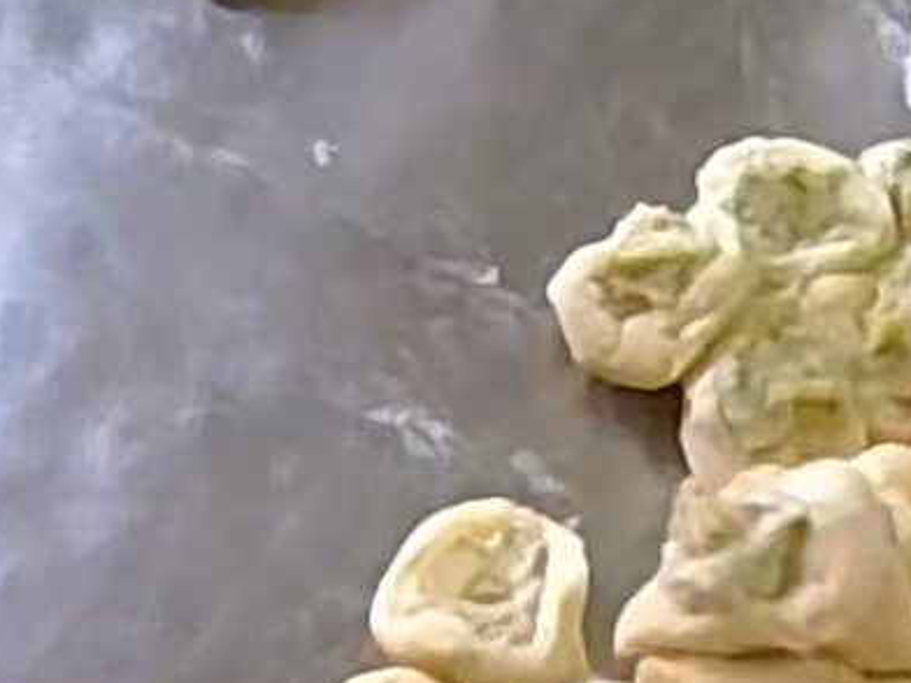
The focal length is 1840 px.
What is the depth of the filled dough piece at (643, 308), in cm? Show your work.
Edges: (701, 222), (584, 369)
True size: about 4.8 cm
Size in the image = sqrt((701 - 584)^2 + (369 - 222)^2) = 188 px
Depth = focal length * true size / size in the image = 1840 * 4.8 / 188 = 47.0 cm
